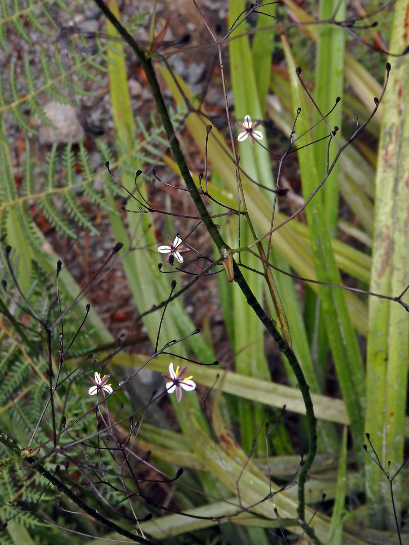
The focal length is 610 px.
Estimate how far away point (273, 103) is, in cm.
48.8
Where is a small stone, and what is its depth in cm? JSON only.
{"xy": [62, 125], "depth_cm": 53.9}
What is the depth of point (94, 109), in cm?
54.6
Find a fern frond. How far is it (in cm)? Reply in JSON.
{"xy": [33, 93], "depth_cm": 41.5}
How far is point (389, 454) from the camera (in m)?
0.369
